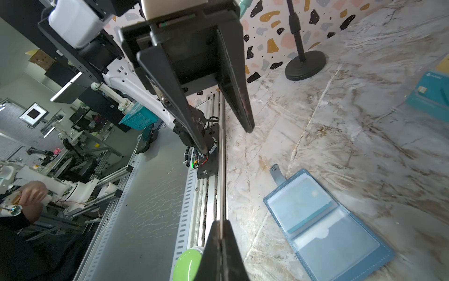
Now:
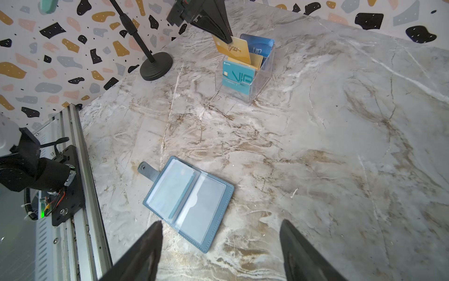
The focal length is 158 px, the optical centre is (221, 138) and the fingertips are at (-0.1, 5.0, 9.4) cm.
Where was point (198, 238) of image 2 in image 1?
[318, 277]
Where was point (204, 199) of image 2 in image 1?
[338, 240]
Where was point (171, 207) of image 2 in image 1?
[293, 222]
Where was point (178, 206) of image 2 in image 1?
[301, 226]
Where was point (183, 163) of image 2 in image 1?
[318, 184]
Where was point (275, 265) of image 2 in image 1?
out of view
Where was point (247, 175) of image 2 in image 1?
[423, 252]
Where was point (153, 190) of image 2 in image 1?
[275, 193]
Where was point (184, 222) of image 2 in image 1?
[305, 248]
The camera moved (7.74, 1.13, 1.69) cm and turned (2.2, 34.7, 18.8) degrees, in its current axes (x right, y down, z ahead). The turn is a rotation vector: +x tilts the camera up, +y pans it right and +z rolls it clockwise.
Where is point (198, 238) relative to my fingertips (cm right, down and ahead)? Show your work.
Same point in image 1: (318, 277)
Lens distortion: small
With the camera's turn undone = (318, 277) rotated by (-2.2, -34.7, -18.8) degrees = (247, 240)
Parallax in x = 247 - 198 = 49 px
Pixels from centre = 247 - 221 = 26 px
Depth = (focal length × move right - pixels from centre × move ahead) / parallax = (158 × 7.74 - 26 × 1.69) / 49 = (1222.92 - 43.94) / 49 = 1178.98 / 49 = 24.1 cm
Right of the camera ≈ -3.5 cm
Down from the camera ≈ 14.4 cm
From the fingertips = (right, down, depth) - fingertips = (-3.5, 14.4, 24.1) - (-0.1, 5.0, 9.4) = (-3.4, 9.4, 14.7) cm
Between the fingers? no
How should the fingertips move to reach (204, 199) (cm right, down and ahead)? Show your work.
Same point in image 1: (338, 240)
Lens distortion: small
With the camera's turn undone = (338, 240) rotated by (-2.2, -34.7, -18.8) degrees = (248, 203)
Parallax in x = 248 - 204 = 44 px
Pixels from centre = 248 - 221 = 27 px
Depth = (focal length × move right - pixels from centre × move ahead) / parallax = (158 × 7.74 - 27 × 1.69) / 44 = (1222.92 - 45.63) / 44 = 1177.29 / 44 = 26.8 cm
Right of the camera ≈ -2.9 cm
Down from the camera ≈ 9.7 cm
From the fingertips = (right, down, depth) - fingertips = (-2.9, 9.7, 26.8) - (-0.1, 5.0, 9.4) = (-2.8, 4.7, 17.4) cm
Between the fingers? no
